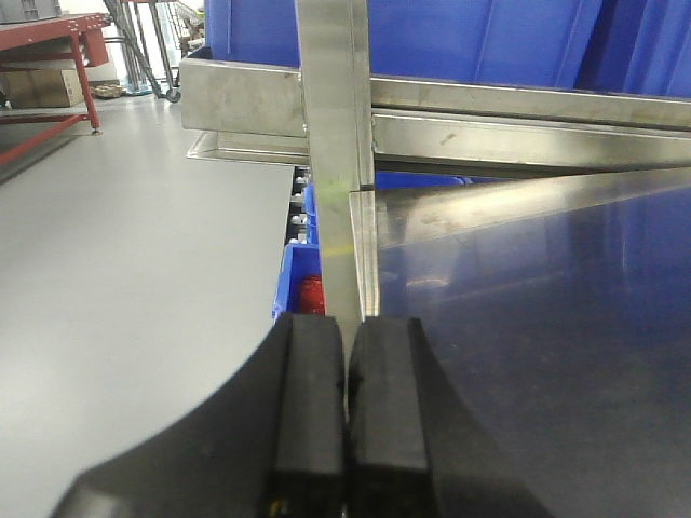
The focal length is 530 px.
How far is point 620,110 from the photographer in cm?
55.8

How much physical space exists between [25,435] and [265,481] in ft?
4.440

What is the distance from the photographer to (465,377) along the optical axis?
283 millimetres

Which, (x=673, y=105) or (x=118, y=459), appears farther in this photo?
(x=673, y=105)

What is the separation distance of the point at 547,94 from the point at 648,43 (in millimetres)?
137

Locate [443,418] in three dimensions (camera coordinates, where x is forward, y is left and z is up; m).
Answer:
(0.083, -0.017, -0.028)

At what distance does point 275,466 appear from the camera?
7.2 centimetres

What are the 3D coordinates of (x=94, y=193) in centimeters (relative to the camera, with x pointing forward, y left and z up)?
(242.4, 108.0, 18.8)

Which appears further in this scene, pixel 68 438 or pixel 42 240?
pixel 42 240

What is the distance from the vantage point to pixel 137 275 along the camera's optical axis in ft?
5.761

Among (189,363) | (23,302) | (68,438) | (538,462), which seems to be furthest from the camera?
(23,302)

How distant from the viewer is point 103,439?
45.60 inches

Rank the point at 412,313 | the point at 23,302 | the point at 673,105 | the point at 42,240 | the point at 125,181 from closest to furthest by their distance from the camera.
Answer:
1. the point at 412,313
2. the point at 673,105
3. the point at 23,302
4. the point at 42,240
5. the point at 125,181

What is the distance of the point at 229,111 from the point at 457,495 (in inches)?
20.03

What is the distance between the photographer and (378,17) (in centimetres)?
59.7

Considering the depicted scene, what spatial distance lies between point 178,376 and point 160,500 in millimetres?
1349

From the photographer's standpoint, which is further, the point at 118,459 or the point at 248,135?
the point at 248,135

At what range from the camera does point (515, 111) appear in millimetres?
556

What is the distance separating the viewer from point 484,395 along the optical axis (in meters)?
0.270

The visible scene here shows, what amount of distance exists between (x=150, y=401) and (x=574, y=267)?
1.112 m

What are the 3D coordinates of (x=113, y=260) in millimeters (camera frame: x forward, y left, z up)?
(1858, 762, -86)

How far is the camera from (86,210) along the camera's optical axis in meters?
2.260

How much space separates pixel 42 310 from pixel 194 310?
0.464 meters
